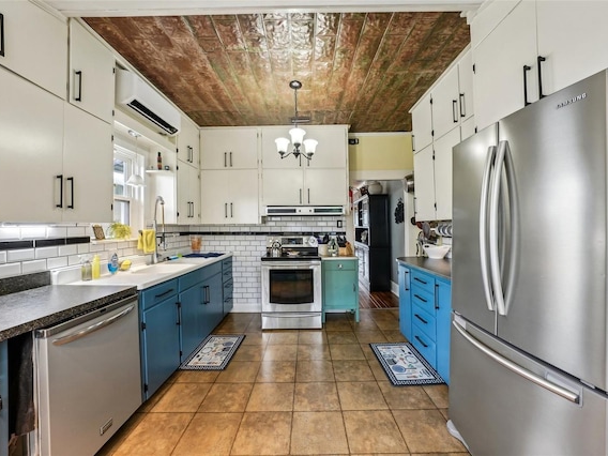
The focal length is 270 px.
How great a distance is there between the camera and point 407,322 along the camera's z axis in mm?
2951

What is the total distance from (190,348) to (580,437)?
272 centimetres

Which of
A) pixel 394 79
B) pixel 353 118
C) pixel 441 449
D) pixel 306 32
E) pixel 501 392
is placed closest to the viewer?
pixel 501 392

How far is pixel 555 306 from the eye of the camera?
3.16 ft

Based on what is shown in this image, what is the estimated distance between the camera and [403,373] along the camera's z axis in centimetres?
238

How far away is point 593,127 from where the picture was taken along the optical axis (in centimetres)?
85

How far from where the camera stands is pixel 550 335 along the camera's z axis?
38.6 inches

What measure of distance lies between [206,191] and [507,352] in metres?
3.78

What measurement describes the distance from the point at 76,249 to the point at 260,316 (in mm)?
2466

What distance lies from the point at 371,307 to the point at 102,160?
3.85m

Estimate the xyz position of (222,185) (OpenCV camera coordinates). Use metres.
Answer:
(-1.17, -0.61, 3.97)

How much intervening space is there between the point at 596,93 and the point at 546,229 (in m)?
0.45

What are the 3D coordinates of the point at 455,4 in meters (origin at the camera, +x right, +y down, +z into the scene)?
(0.95, -1.40, 1.70)

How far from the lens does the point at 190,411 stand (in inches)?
77.1

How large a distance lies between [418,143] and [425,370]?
235 cm

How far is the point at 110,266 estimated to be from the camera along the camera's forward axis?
230cm

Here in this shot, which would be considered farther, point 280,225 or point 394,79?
point 280,225

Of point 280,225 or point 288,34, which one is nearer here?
point 288,34

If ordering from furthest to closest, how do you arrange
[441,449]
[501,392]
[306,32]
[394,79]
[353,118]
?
[353,118] → [394,79] → [306,32] → [441,449] → [501,392]

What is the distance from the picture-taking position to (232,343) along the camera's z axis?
306cm

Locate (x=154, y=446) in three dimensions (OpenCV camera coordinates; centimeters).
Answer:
(-88, 130, 164)

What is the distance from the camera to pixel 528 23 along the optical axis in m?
1.41
